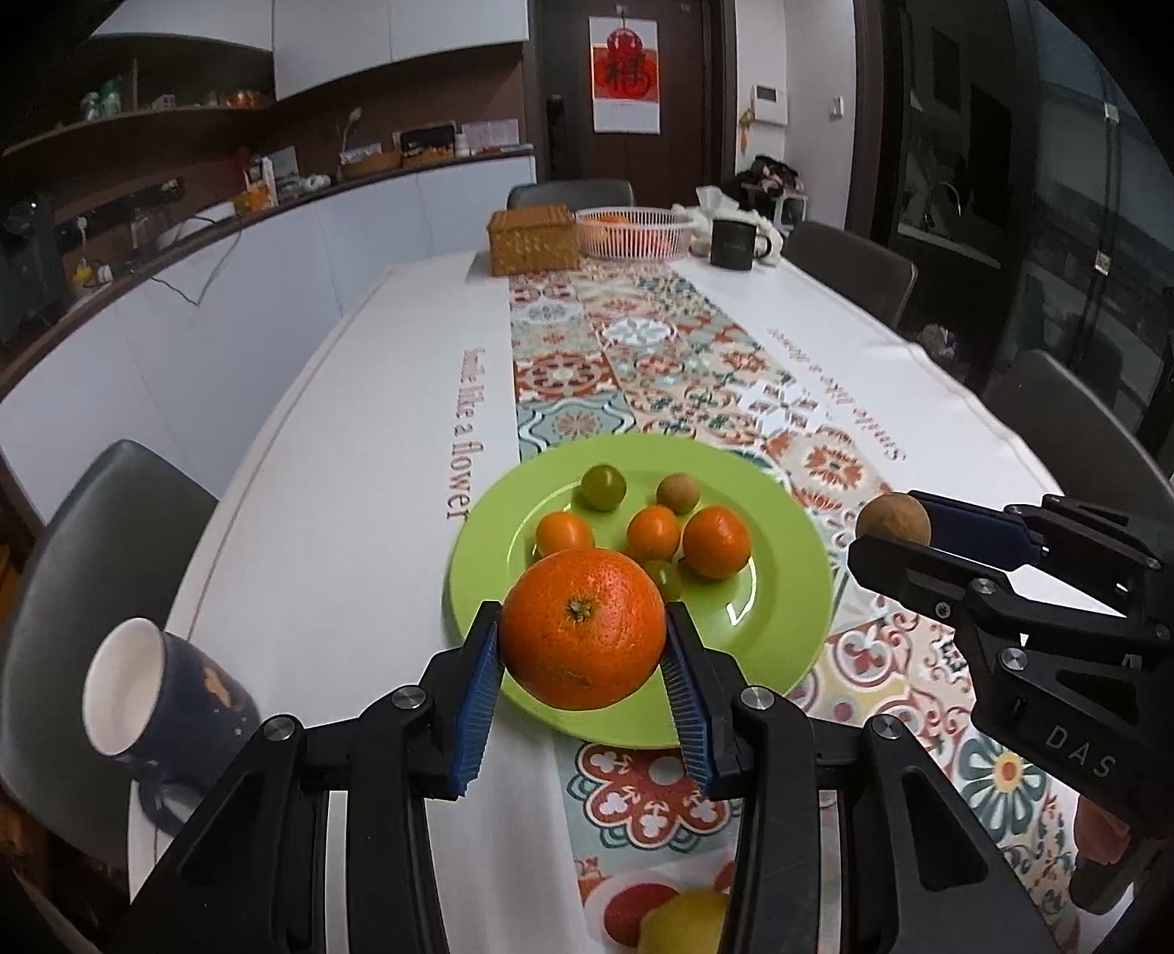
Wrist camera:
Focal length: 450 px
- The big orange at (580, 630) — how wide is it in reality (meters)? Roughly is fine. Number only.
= 0.04
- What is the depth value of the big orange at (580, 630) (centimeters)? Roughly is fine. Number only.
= 9
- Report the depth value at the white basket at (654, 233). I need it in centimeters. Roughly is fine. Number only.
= 72
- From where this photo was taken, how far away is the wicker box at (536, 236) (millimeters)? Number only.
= 670
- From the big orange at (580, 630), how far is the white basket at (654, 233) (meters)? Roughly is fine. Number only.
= 0.83
